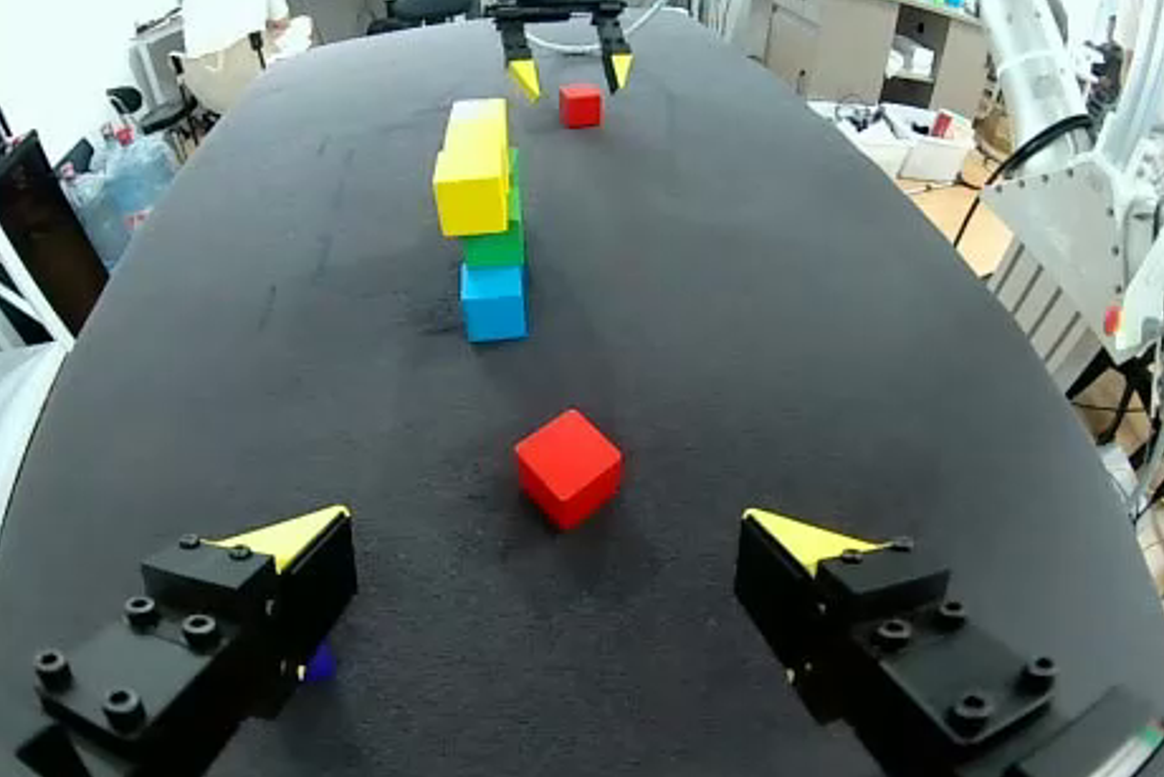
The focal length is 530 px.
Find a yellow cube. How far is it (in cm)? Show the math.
Pixel: (471, 198)
Endpoints: (433, 193), (502, 187)
Size in the image = √((502 − 433)² + (193 − 187)²) = 69 px
Actual size ≈ 3.0 cm
Depth = focal length × actual size / size in the image = 530 × 3.0 / 69 = 23.0 cm
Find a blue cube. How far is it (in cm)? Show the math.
Pixel: (494, 292)
Endpoints: (493, 269), (493, 340)
Size in the image = 340 − 269 = 71 px
Actual size ≈ 3.6 cm
Depth = focal length × actual size / size in the image = 530 × 3.6 / 71 = 26.9 cm
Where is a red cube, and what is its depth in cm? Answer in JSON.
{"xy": [573, 469], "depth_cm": 19.2}
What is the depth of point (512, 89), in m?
0.520
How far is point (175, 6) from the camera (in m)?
2.130
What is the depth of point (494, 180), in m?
0.226
